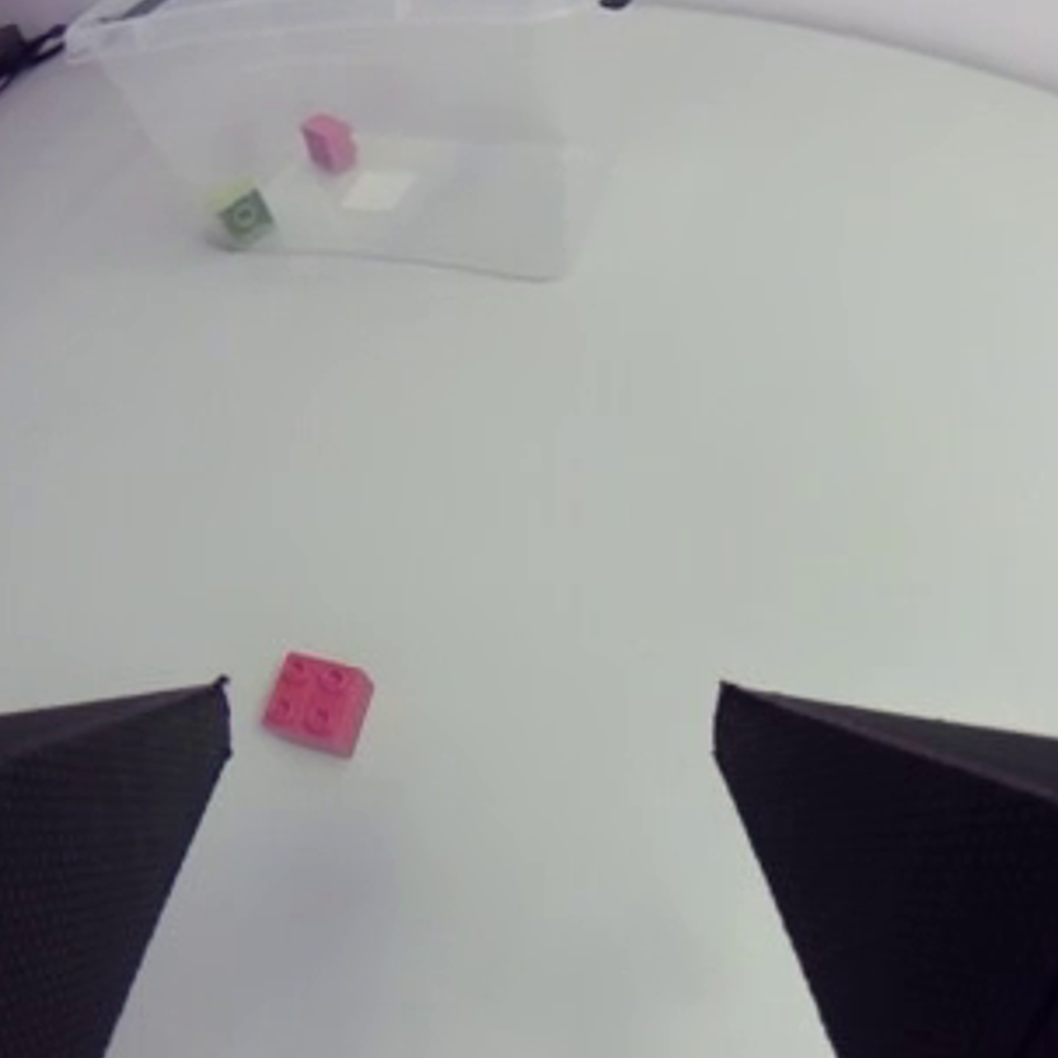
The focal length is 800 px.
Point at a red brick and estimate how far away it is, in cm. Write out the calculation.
Location: (322, 707)
Edges: (271, 689), (365, 717)
Size in the image = √((365 − 271)² + (717 − 689)²) = 98 px
Actual size ≈ 3.7 cm
Depth = focal length × actual size / size in the image = 800 × 3.7 / 98 = 30.2 cm
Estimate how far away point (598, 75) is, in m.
0.319
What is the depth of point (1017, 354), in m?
0.340
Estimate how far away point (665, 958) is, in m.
0.233
